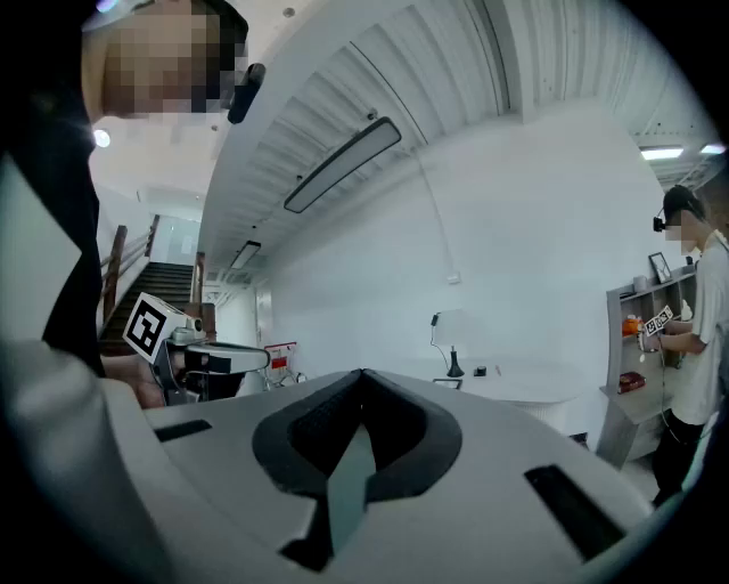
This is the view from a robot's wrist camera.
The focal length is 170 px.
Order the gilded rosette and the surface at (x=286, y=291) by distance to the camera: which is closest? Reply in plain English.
I don't see the gilded rosette anywhere in the frame.

What's the depth to the table? Reply in plain English.
Its depth is about 0.53 m.

What's the distance to the surface at (x=369, y=365) from the camera position? Reply in plain English.
1.54 m, roughly.

